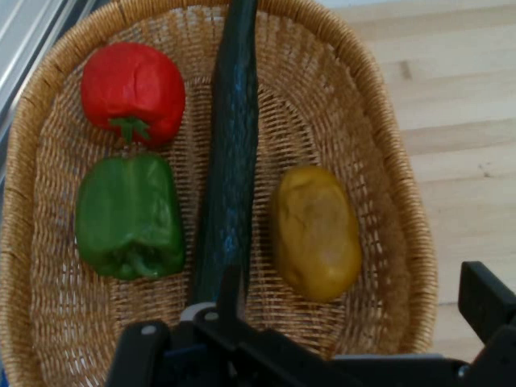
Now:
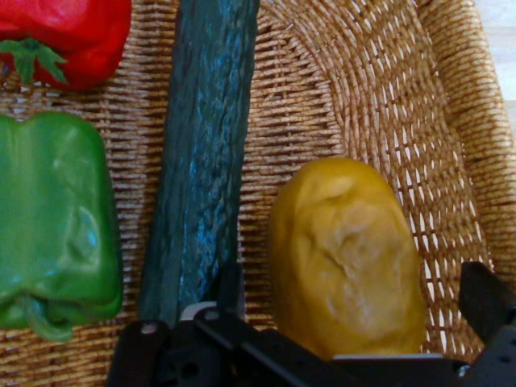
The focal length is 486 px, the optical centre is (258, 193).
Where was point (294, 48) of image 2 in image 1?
[288, 107]
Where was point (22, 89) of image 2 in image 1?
[125, 147]
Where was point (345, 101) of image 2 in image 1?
[322, 136]
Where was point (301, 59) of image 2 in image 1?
[293, 113]
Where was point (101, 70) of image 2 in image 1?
[169, 131]
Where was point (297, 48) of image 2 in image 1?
[290, 107]
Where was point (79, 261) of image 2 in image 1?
[160, 226]
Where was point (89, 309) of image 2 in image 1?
[166, 257]
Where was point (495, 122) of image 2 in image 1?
[391, 135]
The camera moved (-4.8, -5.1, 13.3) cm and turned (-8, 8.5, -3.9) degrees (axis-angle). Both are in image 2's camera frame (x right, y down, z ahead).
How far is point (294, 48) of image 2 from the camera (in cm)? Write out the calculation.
In image 1: (288, 107)
Lens distortion: small
Without the rotation = (288, 107) rotated by (8, -8.5, 3.9) degrees = (224, 34)
Disparity in x = 224 - 294 = -70 px
Pixels from centre = 224 - 258 = -34 px
Depth = (focal length × move right - pixels from centre × move ahead) / disparity = (486 × (-4.8) - (-34) × 13.3) / (-70) = (-2332.8 - (-452.2)) / (-70) = -1880.6 / (-70) = 26.9 cm
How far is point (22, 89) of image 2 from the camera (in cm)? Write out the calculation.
In image 1: (125, 147)
Lens distortion: small
Without the rotation = (125, 147) rotated by (8, -8.5, 3.9) degrees = (45, 60)
Disparity in y = 60 - 89 = -29 px
Pixels from centre = 60 - 193 = -133 px
Depth = (focal length × move down - pixels from centre × move ahead) / disparity = (486 × (-5.1) - (-133) × 13.3) / (-29) = (-2478.6 - (-1768.9)) / (-29) = -709.7 / (-29) = 24.5 cm
